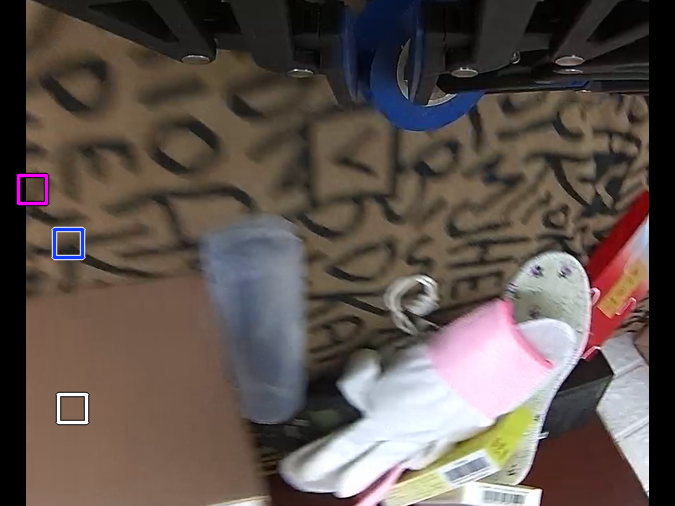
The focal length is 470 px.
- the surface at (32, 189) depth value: 16.8 cm
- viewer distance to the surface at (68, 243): 19.3 cm
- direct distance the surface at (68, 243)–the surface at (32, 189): 3.3 cm
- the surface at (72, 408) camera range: 16.7 cm
